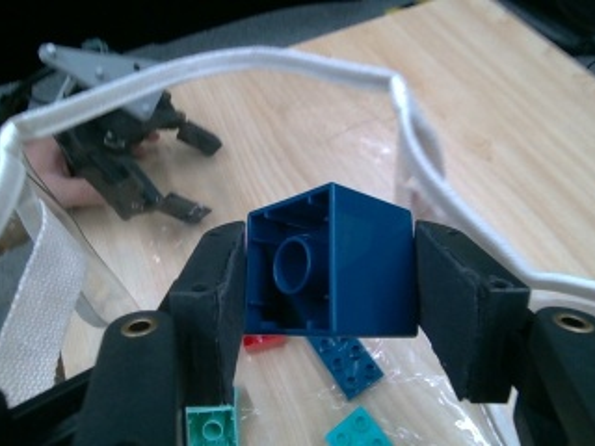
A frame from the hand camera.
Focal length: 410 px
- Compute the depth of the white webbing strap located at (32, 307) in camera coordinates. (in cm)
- ~16.5 cm.
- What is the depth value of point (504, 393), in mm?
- ~73 mm.
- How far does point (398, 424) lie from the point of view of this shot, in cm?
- ~27.8 cm.
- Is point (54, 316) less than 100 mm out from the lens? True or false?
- False.
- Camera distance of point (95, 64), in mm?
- ~262 mm.
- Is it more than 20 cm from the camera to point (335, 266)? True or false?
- False.
